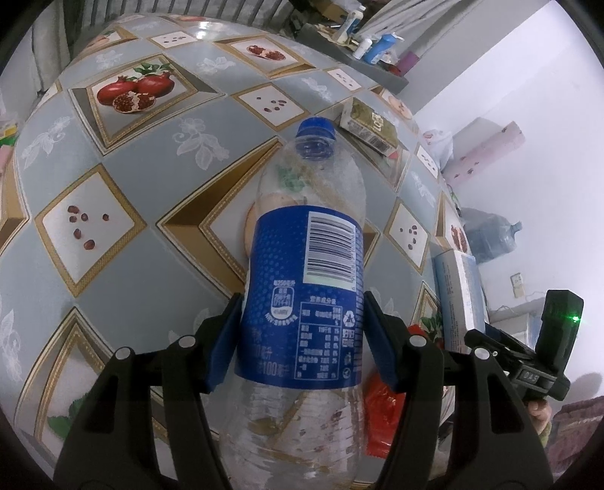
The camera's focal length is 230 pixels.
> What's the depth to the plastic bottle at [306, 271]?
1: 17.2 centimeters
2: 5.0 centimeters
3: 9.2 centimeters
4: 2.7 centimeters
3
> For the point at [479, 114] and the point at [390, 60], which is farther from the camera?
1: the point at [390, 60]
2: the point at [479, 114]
2
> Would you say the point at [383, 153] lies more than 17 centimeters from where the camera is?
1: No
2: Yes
2
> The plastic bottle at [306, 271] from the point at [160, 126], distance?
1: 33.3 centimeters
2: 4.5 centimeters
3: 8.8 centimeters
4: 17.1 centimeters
4
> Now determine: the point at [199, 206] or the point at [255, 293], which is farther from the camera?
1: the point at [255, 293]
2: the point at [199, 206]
2
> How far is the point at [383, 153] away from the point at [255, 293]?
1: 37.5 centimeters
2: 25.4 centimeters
2
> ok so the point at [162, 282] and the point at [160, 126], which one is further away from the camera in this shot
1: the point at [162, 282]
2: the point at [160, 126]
2
